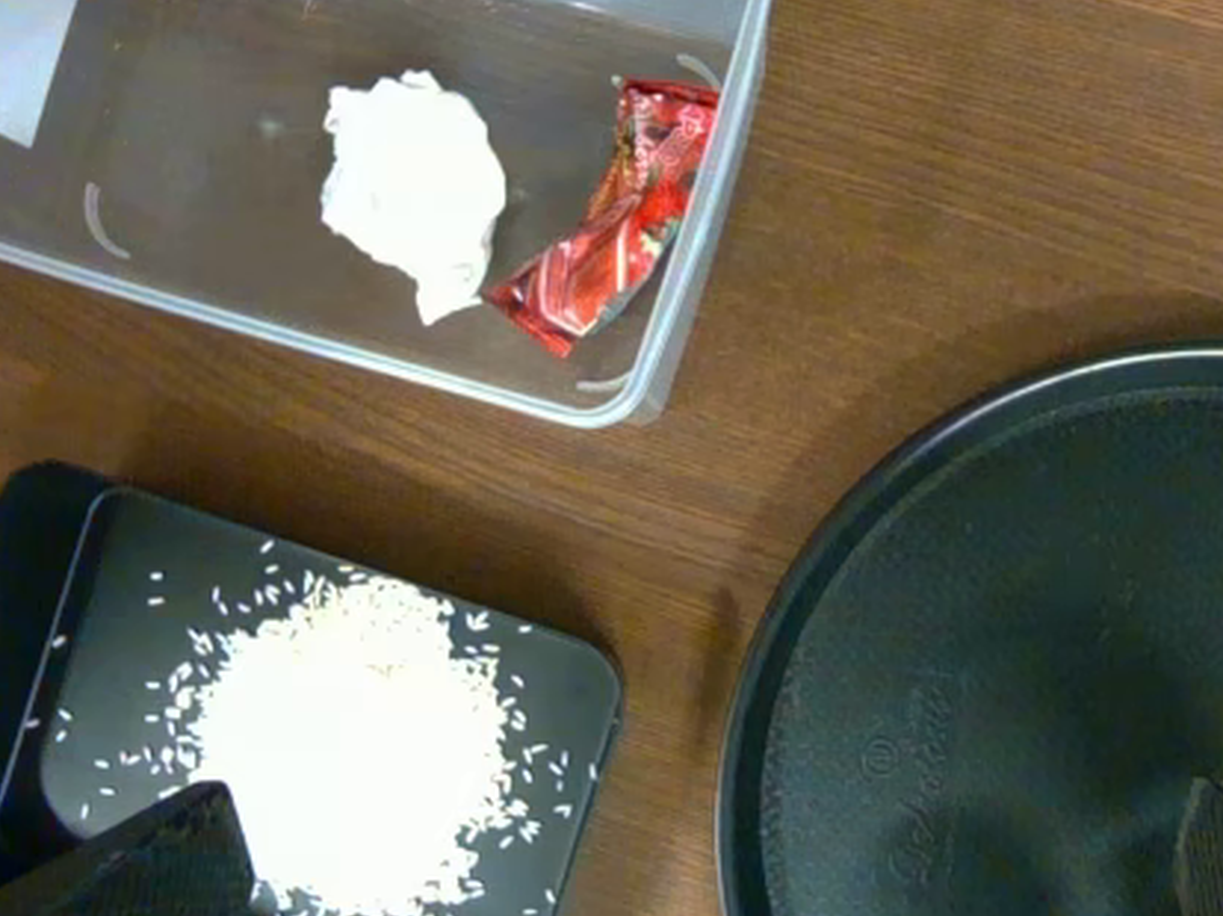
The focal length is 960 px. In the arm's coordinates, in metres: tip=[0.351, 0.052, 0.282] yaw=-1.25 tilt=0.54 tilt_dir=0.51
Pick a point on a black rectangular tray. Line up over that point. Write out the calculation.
Black rectangular tray: pixel (13, 574)
Going straight down, the gripper lands at: (803, 632)
Error right in the image ~ -0.331 m
Error up in the image ~ 0.019 m
Image right, in the arm's axes = (cos(yaw), sin(yaw)) = (cos(-1.25), sin(-1.25)) = (0.315, -0.949)
Image up, in the arm's axes = (-sin(yaw), cos(yaw)) = (0.949, 0.315)
Move = error right * image right + error up * image up = -0.331 * (0.315, -0.949) + 0.019 * (0.949, 0.315) = (-0.086, 0.320) m
New position = tip + move = (0.351, 0.052) + (-0.086, 0.320) = (0.265, 0.372) m
Length of the move = sqrt((-0.086)**2 + 0.320**2) = 0.331 m
Lined up before the move (within 0.02 m)? 0.331 >= 0.02, so no
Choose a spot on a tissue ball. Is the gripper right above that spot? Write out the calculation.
Tissue ball: pixel (415, 184)
Going straight down, the gripper lands at: (803, 632)
Error right in the image ~ -0.156 m
Error up in the image ~ 0.178 m
Image right, in the arm's axes = (cos(yaw), sin(yaw)) = (cos(-1.25), sin(-1.25)) = (0.315, -0.949)
Image up, in the arm's axes = (-sin(yaw), cos(yaw)) = (0.949, 0.315)
Move = error right * image right + error up * image up = -0.156 * (0.315, -0.949) + 0.178 * (0.949, 0.315) = (0.120, 0.204) m
New position = tip + move = (0.351, 0.052) + (0.120, 0.204) = (0.471, 0.256) m
Length of the move = sqrt(0.120**2 + 0.204**2) = 0.237 m
Lined up (within 0.02 m)? 0.237 >= 0.02, so no
